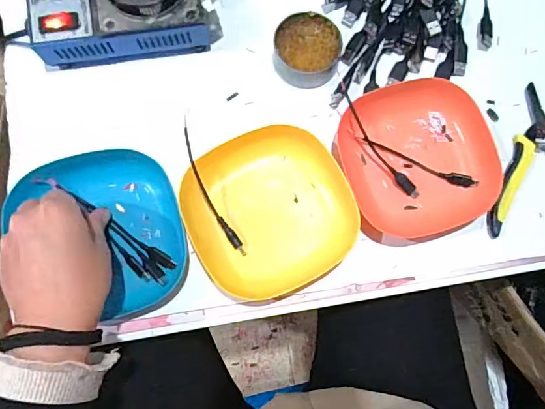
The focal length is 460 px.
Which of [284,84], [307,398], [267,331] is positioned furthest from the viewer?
[267,331]

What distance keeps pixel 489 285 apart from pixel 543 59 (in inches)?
10.26

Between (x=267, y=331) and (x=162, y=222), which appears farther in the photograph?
(x=267, y=331)

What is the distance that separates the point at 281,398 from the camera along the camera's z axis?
1.227 feet

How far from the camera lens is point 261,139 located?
1.363 ft

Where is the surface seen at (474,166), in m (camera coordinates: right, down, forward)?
(0.189, -0.035, 0.418)

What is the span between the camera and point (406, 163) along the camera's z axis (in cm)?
43.4

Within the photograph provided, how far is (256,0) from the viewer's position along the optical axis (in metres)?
0.477

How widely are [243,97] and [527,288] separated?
44.1 centimetres

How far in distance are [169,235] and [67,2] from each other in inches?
8.72

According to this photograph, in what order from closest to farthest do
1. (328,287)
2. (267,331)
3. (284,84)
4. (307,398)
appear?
(307,398)
(328,287)
(284,84)
(267,331)

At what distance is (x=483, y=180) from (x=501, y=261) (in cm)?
7.8

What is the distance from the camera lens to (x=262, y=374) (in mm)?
882

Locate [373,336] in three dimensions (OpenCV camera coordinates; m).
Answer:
(0.117, 0.154, 0.521)

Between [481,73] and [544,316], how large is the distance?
343 mm

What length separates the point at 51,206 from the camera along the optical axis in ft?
1.138

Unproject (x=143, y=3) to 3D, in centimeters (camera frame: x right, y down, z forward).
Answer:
(-11.0, -17.3, 42.8)

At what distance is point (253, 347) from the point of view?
2.931 ft

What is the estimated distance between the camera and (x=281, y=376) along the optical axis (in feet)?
2.889

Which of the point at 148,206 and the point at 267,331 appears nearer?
the point at 148,206

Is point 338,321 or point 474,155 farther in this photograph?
point 338,321

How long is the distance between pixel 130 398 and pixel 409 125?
1.192ft

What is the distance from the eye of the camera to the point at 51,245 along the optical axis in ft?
1.118
